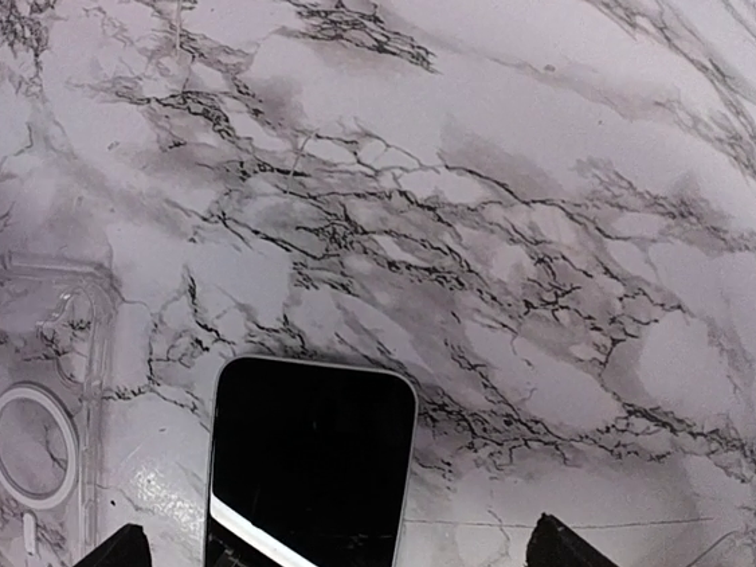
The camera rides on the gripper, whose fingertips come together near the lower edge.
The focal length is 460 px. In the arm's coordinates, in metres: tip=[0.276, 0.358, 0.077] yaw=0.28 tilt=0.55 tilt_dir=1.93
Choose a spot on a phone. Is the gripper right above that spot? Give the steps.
Phone: pixel (312, 440)
Where the gripper would land: (346, 484)
Error right in the picture ≈ -0.012 m
Error up in the picture ≈ 0.016 m
Picture right, in the arm's axes = (cos(yaw), sin(yaw)) = (cos(0.28), sin(0.28)) = (0.961, 0.276)
Picture up, in the arm's axes = (-sin(yaw), cos(yaw)) = (-0.276, 0.961)
Move = error right × picture right + error up × picture up = -0.012 × (0.961, 0.276) + 0.016 × (-0.276, 0.961) = (-0.016, 0.012) m
New position = tip + move = (0.276, 0.358) + (-0.016, 0.012) = (0.260, 0.370) m
Distance to move = √((-0.016)² + 0.012²) = 0.02000 m
Lined up (within 0.02 m)? 0.02000 ≥ 0.02, so no
